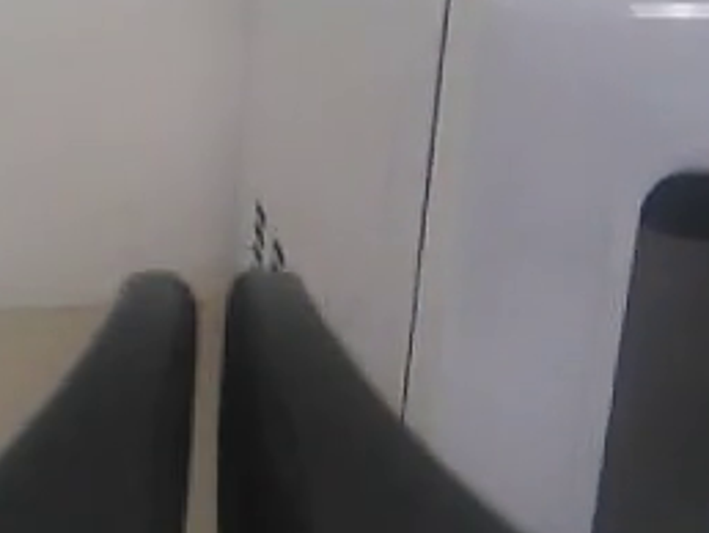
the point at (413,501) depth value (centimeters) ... 8
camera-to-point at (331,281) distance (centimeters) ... 51
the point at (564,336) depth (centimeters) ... 40
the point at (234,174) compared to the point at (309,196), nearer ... point at (309,196)
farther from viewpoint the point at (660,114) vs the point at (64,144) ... point at (64,144)
